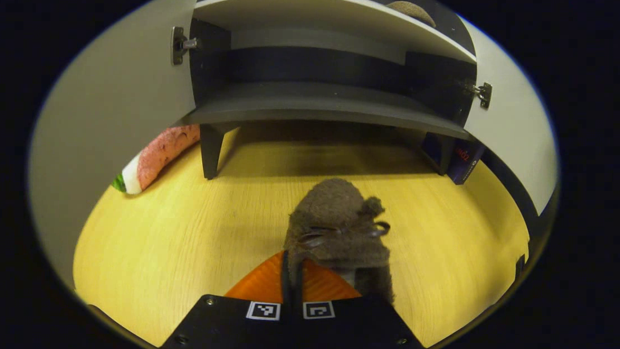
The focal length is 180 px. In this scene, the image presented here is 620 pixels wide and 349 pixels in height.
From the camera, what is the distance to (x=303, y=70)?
36.4 centimetres

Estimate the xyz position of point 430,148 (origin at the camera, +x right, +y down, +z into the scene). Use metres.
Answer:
(0.258, -0.065, 0.313)

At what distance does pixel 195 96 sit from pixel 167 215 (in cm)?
17.1

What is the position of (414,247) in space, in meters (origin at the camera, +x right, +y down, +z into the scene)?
(0.121, 0.091, 0.162)

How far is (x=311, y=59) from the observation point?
1.122 ft

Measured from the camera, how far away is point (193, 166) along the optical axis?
0.246 m

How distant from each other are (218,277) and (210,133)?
0.192 meters

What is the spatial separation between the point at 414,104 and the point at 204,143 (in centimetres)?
39.1

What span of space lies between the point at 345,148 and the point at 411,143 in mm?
197

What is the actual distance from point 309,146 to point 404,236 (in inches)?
8.83

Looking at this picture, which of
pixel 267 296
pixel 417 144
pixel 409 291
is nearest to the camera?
pixel 267 296

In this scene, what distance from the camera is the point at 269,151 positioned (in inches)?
11.48

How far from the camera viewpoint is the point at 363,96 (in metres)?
0.268

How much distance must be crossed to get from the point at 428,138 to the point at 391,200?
222 millimetres

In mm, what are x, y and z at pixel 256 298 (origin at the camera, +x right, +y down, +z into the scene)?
(-26, 73, 68)

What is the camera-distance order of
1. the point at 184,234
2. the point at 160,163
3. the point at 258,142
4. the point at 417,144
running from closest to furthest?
the point at 184,234
the point at 160,163
the point at 258,142
the point at 417,144

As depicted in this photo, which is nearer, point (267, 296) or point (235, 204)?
point (267, 296)

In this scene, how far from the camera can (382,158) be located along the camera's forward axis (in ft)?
1.007

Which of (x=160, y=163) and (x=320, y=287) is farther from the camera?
(x=160, y=163)

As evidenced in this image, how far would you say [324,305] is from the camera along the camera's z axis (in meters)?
0.061

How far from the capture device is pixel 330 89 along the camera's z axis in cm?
28.8

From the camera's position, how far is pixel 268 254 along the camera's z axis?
152mm

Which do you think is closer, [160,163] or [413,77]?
[160,163]
